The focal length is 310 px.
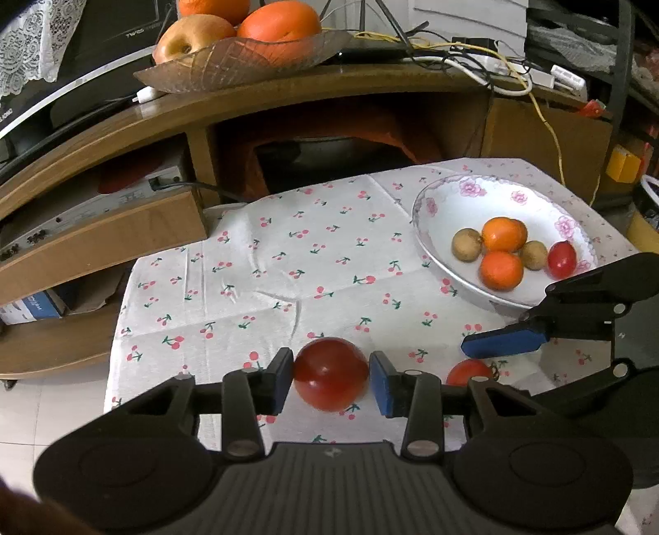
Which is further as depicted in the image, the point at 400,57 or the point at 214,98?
the point at 400,57

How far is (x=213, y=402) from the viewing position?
9.2cm

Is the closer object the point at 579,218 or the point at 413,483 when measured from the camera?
the point at 413,483

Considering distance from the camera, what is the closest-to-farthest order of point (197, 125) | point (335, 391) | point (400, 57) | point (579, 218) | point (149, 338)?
point (335, 391) → point (149, 338) → point (197, 125) → point (579, 218) → point (400, 57)

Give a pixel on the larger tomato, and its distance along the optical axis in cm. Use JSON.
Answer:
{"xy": [330, 373], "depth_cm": 13.9}

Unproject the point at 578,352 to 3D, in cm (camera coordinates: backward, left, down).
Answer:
(-17.7, -19.3, 5.3)

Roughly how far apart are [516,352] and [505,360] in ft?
0.12

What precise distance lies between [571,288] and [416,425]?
0.452ft

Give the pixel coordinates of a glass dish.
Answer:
[247, 62]

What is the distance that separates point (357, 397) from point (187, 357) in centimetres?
12.6

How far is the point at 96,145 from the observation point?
0.19m

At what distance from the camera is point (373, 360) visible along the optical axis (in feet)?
0.46

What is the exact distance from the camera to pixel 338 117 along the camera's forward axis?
1.252ft

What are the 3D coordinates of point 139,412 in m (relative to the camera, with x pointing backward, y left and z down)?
(-0.068, 0.054, 0.036)

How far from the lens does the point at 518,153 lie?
40.9 centimetres

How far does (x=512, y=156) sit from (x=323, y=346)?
471mm

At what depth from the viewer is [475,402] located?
0.08 metres

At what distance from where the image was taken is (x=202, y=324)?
21.8cm

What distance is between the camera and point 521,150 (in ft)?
1.33
